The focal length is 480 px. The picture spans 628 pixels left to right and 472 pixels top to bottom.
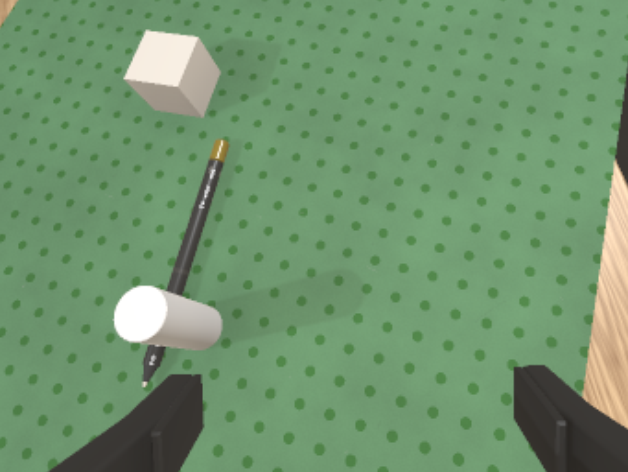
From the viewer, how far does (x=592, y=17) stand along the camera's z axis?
271 mm

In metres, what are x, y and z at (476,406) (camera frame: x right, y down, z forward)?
(0.079, 0.080, 0.230)

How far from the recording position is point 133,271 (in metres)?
0.286

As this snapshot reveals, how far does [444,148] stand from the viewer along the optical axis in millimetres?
268

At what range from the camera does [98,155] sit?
1.030ft

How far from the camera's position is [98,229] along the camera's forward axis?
29.9cm

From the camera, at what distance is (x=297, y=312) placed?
0.853 feet

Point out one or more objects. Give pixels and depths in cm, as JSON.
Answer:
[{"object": "cube", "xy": [174, 72], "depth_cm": 27.7}, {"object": "pen", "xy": [190, 244], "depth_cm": 27.5}, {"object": "cylinder", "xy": [166, 319], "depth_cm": 20.9}]

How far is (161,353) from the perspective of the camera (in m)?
0.263

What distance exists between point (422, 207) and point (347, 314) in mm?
71

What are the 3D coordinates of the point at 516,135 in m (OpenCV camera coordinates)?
(0.118, -0.058, 0.261)

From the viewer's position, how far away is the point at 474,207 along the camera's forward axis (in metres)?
0.255
